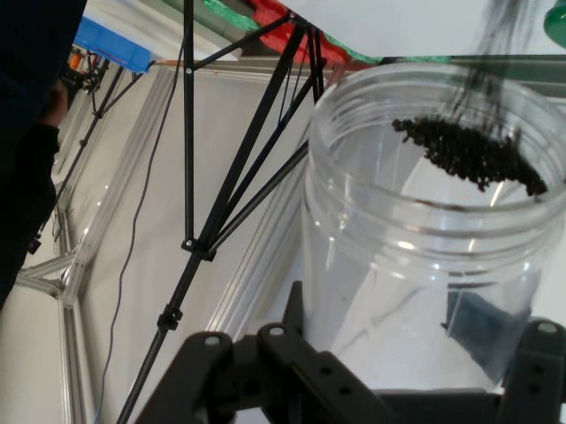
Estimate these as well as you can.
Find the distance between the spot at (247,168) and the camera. 151.0 cm
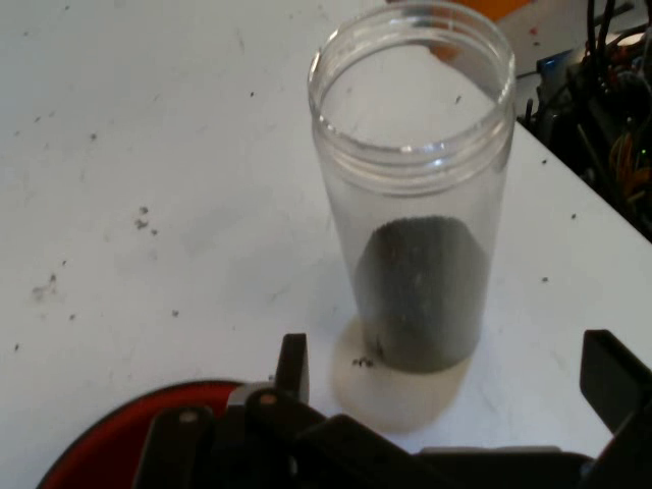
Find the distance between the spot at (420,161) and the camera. 17.5 cm
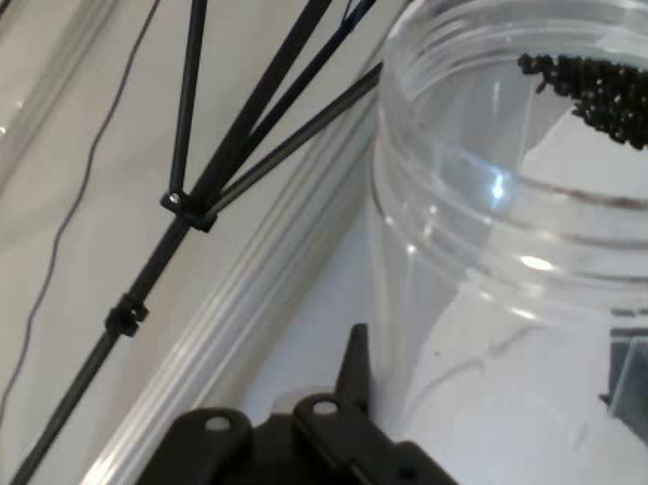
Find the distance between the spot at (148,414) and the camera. 121.9 cm
